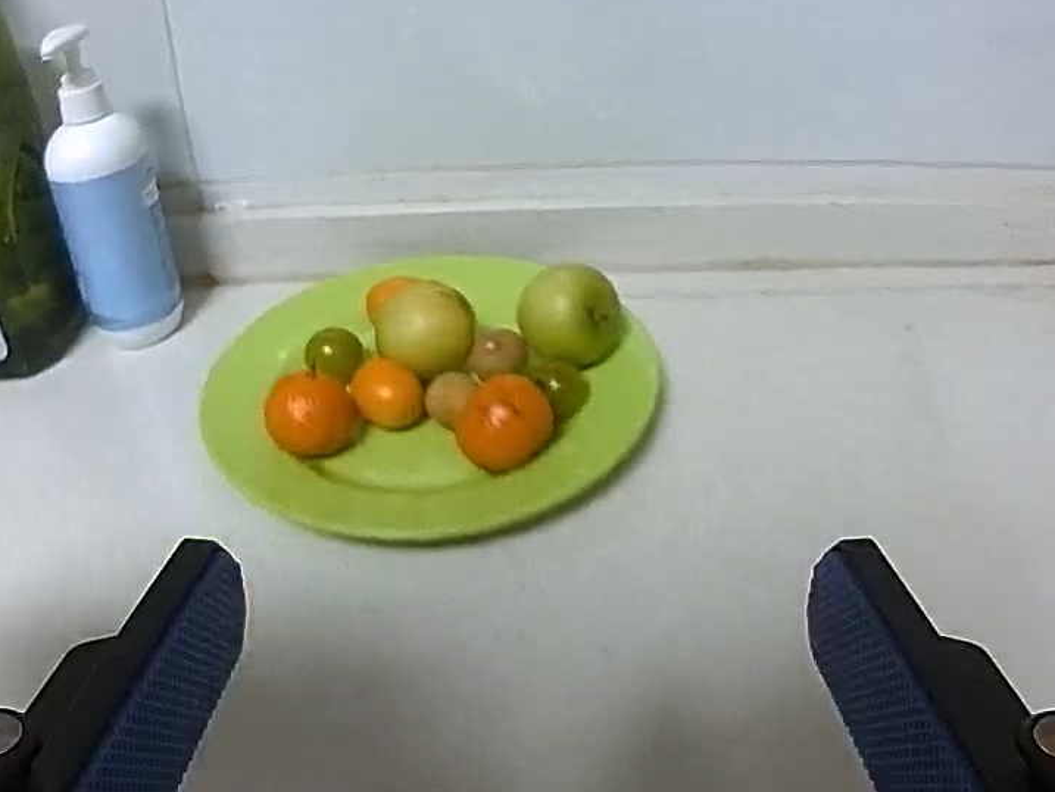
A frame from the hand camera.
In the frame, the green plate @ (x=403, y=485) relative to the green apple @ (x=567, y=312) is on the left.
In image terms, the vertical direction the green plate @ (x=403, y=485) must move to reach the green apple is up.
